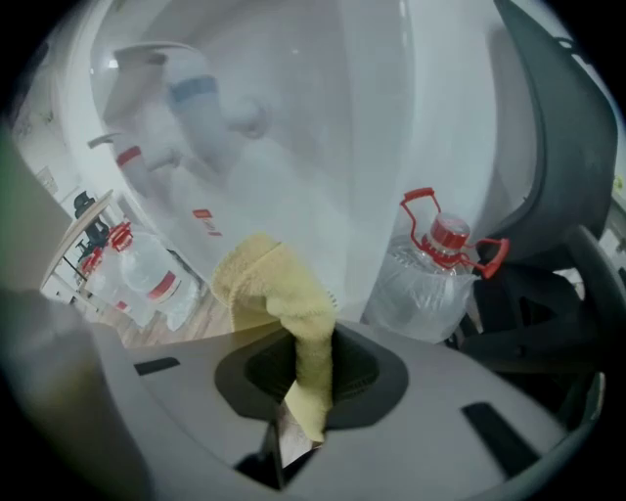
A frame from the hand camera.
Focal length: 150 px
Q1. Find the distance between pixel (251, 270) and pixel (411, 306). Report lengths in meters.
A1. The distance is about 0.247 meters.

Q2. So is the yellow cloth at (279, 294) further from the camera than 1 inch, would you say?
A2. yep

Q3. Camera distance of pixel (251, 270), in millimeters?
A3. Pixel (251, 270) sits about 83 millimeters away.

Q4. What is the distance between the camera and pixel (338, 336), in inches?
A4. Approximately 3.3 inches.

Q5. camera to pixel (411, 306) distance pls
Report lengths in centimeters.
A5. I'd say 21.1 centimeters.

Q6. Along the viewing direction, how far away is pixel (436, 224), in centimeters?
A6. Pixel (436, 224) sits about 17.6 centimeters away.

